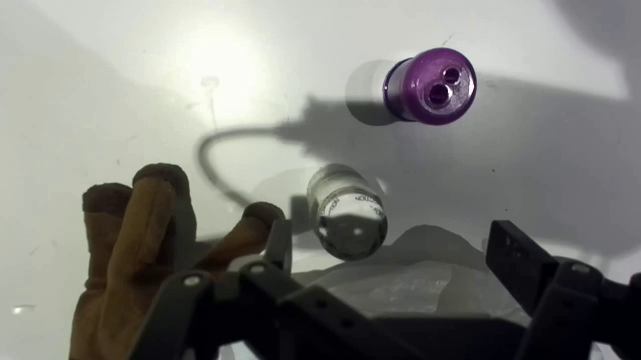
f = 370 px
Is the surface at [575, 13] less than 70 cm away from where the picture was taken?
Yes.

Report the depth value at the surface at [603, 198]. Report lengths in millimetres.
305 mm.

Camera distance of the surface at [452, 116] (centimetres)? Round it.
22 cm.

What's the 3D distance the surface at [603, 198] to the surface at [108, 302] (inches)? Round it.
15 in.

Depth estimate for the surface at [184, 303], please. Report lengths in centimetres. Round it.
10 cm.

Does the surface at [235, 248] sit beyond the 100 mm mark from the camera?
Yes.

